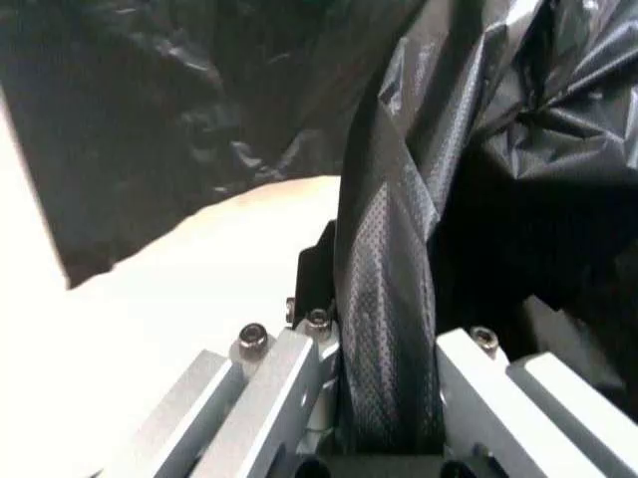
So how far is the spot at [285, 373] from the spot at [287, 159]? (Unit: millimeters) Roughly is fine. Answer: 256 millimetres
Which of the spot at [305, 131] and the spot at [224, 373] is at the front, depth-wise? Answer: the spot at [224, 373]
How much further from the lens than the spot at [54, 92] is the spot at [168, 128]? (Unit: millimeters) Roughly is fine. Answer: 65 millimetres
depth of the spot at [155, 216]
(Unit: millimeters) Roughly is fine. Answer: 242 millimetres
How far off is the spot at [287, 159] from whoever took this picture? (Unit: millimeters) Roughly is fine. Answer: 314 millimetres
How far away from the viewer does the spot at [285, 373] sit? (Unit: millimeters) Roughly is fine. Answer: 72 millimetres
